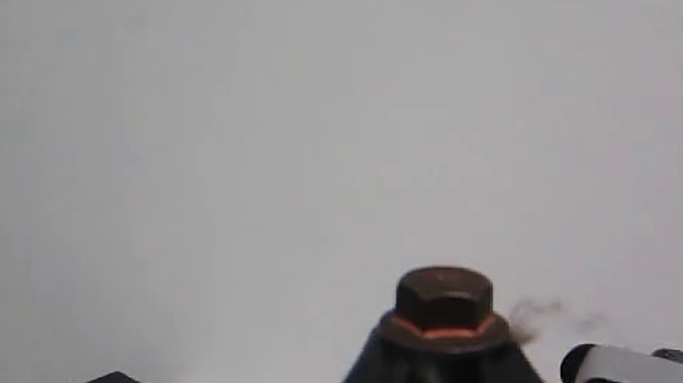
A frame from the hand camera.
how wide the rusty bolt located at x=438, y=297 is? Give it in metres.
0.015

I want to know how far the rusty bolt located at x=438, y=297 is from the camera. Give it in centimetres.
11.0

